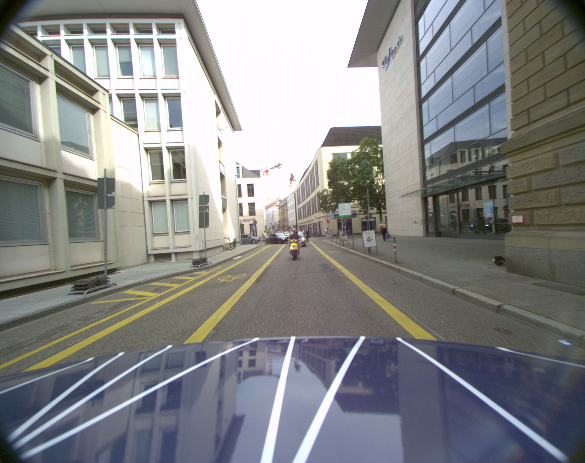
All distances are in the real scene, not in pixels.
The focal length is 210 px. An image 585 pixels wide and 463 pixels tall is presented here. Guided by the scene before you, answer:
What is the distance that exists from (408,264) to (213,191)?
564 inches

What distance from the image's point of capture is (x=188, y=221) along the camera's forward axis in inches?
503

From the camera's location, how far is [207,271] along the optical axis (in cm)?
1051

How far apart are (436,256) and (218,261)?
38.9 ft

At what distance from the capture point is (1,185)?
6731mm

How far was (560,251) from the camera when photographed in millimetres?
4152

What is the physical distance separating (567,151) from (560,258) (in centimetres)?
212

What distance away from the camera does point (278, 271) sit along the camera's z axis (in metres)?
8.76

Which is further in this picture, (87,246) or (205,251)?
(205,251)

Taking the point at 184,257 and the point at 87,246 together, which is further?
the point at 184,257

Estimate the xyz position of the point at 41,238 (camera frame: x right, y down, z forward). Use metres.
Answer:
(-8.99, 0.18, 7.32)

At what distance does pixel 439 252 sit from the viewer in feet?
31.7

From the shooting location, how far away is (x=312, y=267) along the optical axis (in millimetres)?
9164

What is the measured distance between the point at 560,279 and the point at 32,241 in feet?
49.8

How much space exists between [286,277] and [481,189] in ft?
160

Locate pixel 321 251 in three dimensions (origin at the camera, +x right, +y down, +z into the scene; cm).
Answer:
(211, 137, 1573)

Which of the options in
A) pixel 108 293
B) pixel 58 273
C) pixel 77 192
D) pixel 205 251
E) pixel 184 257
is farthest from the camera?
pixel 205 251

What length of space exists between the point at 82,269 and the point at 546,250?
15.0m

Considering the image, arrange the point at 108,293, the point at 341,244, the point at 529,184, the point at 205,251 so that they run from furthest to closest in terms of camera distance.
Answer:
the point at 341,244
the point at 205,251
the point at 108,293
the point at 529,184

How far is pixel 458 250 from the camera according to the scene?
9860 millimetres

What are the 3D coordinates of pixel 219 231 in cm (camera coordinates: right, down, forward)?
(-616, -23, 1694)

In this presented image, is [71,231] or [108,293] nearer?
[108,293]

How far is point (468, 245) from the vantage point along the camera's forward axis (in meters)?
10.9
